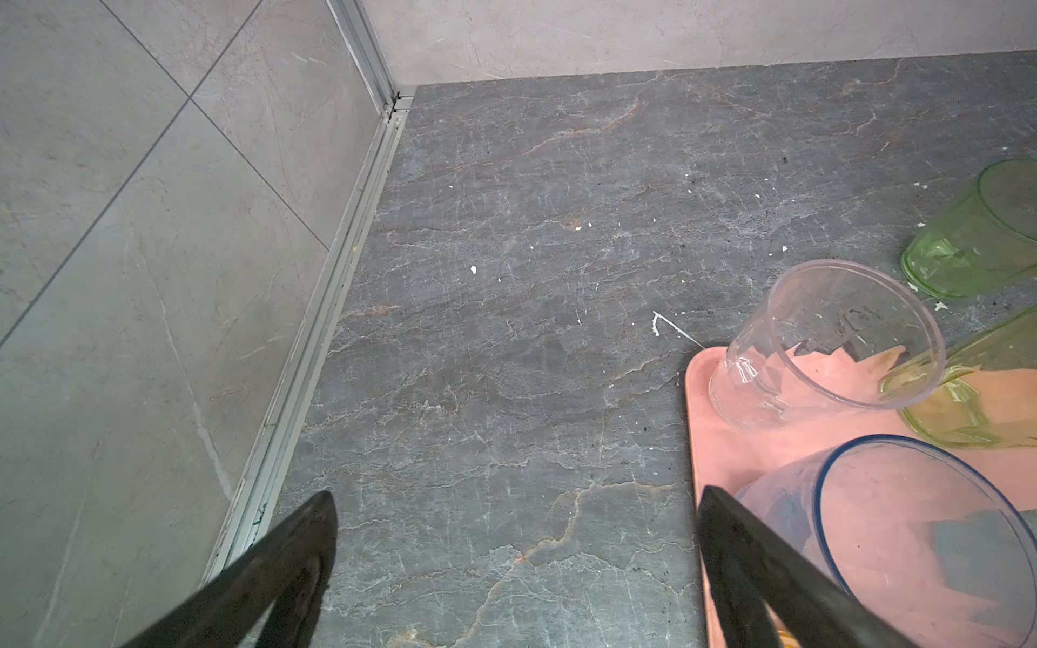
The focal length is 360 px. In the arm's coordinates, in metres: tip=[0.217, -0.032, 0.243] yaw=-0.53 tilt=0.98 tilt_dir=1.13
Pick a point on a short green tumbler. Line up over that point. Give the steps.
Short green tumbler: pixel (941, 260)
Spot straight below the gripper: (551, 520)
Offset right in the image ≈ 0.352 m
Offset up in the image ≈ 0.184 m
Image right, in the arm's axes = (cos(yaw), sin(yaw)) = (cos(-0.53), sin(-0.53)) = (0.863, -0.506)
Image up, in the arm's axes = (-sin(yaw), cos(yaw)) = (0.506, 0.863)
Move = offset right × image right + offset up × image up = 0.352 × (0.863, -0.506) + 0.184 × (0.506, 0.863) = (0.397, -0.019) m
Target = tip + move = (0.217, -0.032) + (0.397, -0.019) = (0.614, -0.051) m
Length of the move = √(0.397² + (-0.019)²) = 0.397 m
Lined up already (within 0.02 m)? 0.397 ≥ 0.02, so no
